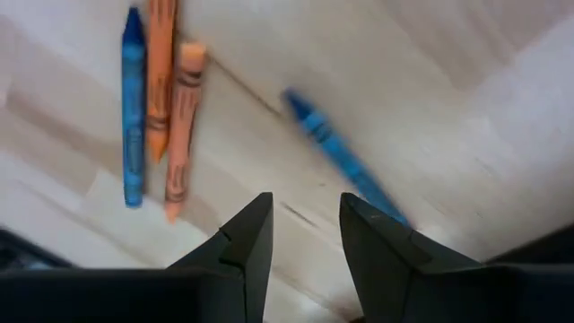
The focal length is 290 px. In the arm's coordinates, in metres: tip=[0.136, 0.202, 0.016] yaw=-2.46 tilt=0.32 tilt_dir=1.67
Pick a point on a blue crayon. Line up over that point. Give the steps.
Blue crayon: pixel (345, 161)
Going straight down, the gripper lands at: (318, 175)
Error right in the image ~ 0.010 m
Error up in the image ~ 0.009 m
Image right, in the arm's axes = (cos(yaw), sin(yaw)) = (cos(-2.46), sin(-2.46)) = (-0.777, -0.630)
Image up, in the arm's axes = (-sin(yaw), cos(yaw)) = (0.630, -0.777)
Move = error right * image right + error up * image up = 0.010 * (-0.777, -0.630) + 0.009 * (0.630, -0.777) = (-0.002, -0.013) m
New position = tip + move = (0.136, 0.202) + (-0.002, -0.013) = (0.134, 0.189) m
Distance to move = sqrt((-0.002)**2 + (-0.013)**2) = 0.013 m
Already lined up (within 0.02 m)? 0.013 < 0.02, so yes
